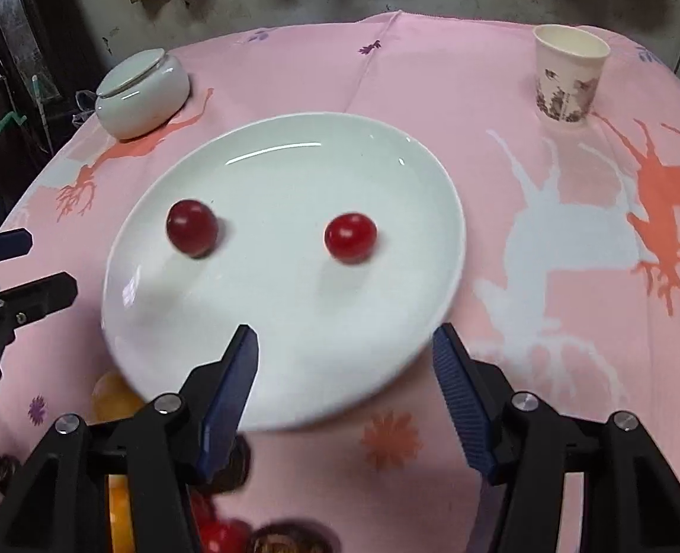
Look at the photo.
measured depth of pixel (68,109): 104.7 centimeters
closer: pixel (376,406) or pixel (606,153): Pixel (376,406)
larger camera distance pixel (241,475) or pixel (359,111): Pixel (359,111)
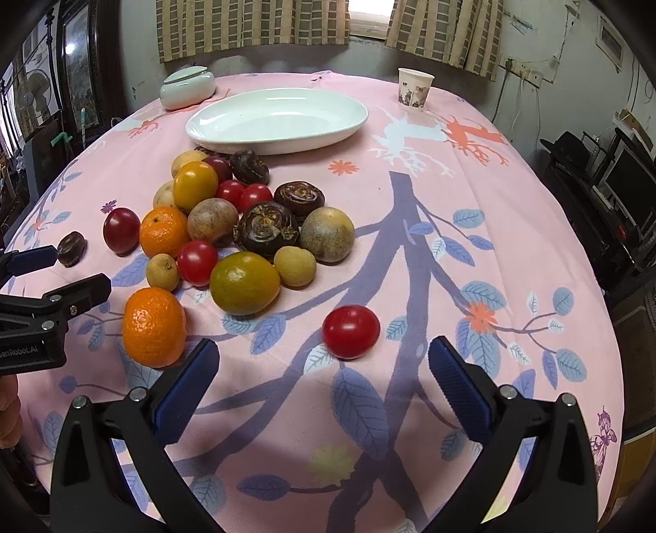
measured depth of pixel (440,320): 15.6 centimeters
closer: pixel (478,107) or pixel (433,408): Pixel (433,408)
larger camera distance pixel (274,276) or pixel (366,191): Pixel (366,191)
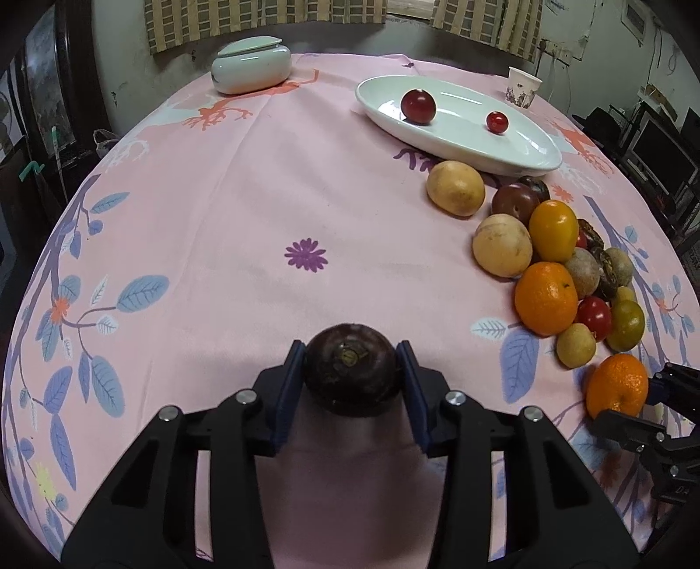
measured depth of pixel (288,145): 22.6 centimeters
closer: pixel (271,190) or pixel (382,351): Pixel (382,351)
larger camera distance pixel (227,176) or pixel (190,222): Pixel (227,176)
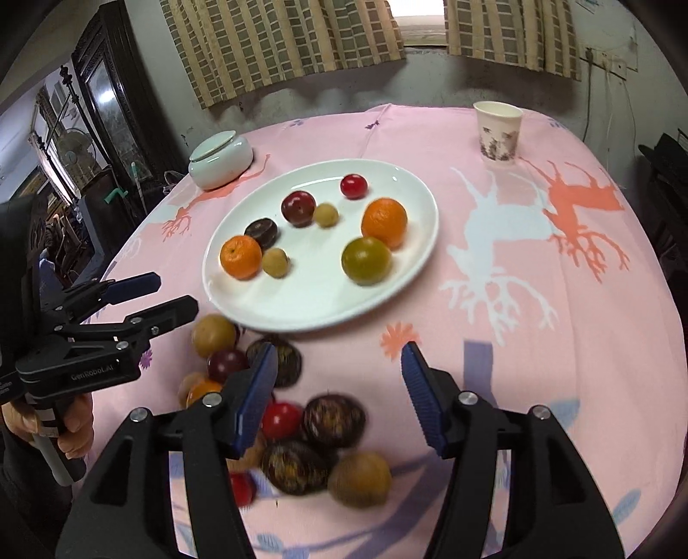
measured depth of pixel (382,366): 19.1 centimeters
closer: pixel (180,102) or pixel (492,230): Pixel (492,230)
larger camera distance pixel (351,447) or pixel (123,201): Pixel (123,201)
